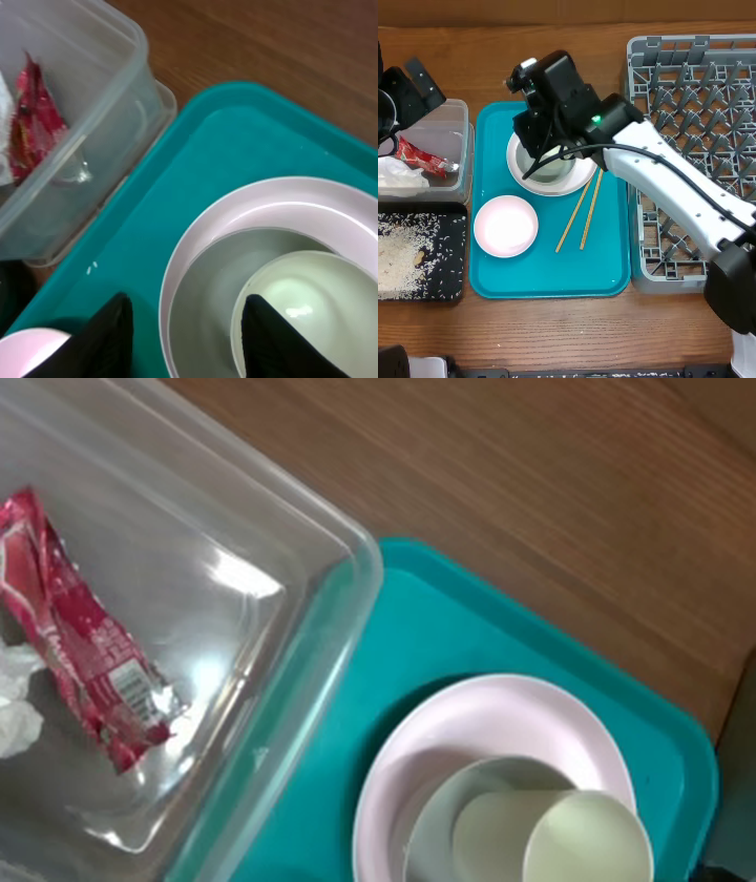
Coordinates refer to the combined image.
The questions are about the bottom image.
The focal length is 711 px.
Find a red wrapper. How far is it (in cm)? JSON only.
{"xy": [68, 627], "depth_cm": 33.0}
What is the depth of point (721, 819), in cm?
45.9
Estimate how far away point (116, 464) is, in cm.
35.8
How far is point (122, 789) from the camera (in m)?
0.351
